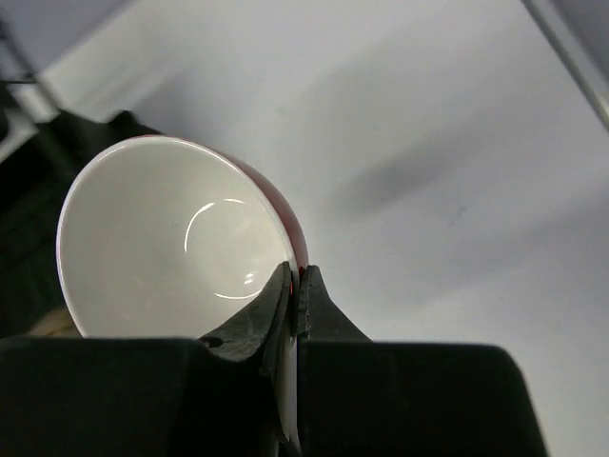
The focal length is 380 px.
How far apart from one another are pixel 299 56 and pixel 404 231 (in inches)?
7.04

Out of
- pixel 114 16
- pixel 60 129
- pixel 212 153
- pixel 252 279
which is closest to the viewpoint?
pixel 212 153

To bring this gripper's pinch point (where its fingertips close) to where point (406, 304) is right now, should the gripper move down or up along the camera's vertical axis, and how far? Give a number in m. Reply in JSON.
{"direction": "down", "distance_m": 0.044}

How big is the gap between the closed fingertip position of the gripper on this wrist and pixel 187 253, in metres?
0.08

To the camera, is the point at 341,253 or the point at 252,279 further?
the point at 341,253

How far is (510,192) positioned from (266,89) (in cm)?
22.2

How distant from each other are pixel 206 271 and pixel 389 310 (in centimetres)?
16.1

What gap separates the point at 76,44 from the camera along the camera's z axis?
40.3cm

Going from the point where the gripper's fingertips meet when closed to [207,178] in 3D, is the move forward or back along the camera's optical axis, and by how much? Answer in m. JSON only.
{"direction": "forward", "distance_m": 0.027}

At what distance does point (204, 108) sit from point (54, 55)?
0.20m

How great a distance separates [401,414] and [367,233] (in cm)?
28.2

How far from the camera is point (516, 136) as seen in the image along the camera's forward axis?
279mm

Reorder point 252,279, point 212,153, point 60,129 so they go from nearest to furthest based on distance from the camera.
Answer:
point 212,153, point 252,279, point 60,129

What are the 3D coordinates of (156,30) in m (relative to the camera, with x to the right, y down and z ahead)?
(-0.157, -0.197, 0.373)

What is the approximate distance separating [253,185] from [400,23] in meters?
0.25

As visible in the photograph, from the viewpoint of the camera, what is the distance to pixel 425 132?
0.30 m

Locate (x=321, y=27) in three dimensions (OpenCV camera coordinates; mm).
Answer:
(8, -174, 324)

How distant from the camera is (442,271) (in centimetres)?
29.2

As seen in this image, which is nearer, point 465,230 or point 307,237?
point 465,230

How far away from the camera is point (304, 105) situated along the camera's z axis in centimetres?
32.7

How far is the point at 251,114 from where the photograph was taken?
341mm

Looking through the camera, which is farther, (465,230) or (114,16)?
(114,16)

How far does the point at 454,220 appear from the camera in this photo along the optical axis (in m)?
0.29

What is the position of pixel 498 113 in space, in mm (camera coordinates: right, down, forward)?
(142, -86, 283)

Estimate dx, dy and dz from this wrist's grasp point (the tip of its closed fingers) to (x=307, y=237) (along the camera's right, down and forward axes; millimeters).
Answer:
(2, -9, 174)

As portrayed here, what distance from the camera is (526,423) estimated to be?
0.03m

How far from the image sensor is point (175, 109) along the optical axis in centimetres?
36.4
